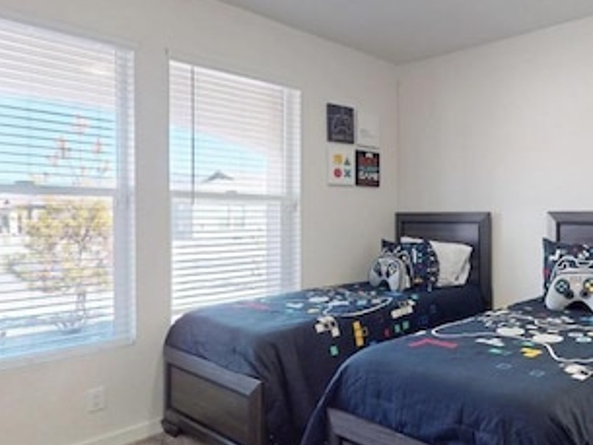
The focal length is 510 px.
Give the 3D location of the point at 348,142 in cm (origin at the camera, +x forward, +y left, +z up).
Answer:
(399, -44, 62)

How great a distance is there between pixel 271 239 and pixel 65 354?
132 centimetres

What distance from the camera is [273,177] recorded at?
144 inches

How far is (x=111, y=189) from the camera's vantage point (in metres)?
3.03

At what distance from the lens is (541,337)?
1.99 m

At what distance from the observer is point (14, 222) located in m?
2.79

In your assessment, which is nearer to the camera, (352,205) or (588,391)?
(588,391)

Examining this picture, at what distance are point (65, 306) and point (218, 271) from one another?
0.82 m

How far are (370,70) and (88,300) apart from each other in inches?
102

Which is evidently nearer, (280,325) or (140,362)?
(280,325)

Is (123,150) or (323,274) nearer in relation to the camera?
(123,150)

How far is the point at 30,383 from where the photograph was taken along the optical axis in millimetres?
2797

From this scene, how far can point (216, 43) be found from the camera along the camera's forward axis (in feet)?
11.0

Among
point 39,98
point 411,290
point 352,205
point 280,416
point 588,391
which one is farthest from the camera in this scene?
point 352,205

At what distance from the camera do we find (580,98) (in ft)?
9.79

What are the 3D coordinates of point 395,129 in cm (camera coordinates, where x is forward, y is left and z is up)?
(431, -88, 80)

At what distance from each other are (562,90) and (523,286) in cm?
139

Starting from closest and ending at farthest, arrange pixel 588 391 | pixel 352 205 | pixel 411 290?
pixel 588 391 → pixel 411 290 → pixel 352 205

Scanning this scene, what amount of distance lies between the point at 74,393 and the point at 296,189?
173 centimetres

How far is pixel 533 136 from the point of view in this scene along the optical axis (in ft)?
10.7

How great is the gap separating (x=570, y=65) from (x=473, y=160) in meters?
0.97

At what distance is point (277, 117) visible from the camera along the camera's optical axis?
367cm

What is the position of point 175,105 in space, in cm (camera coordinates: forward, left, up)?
(322, 64, 68)
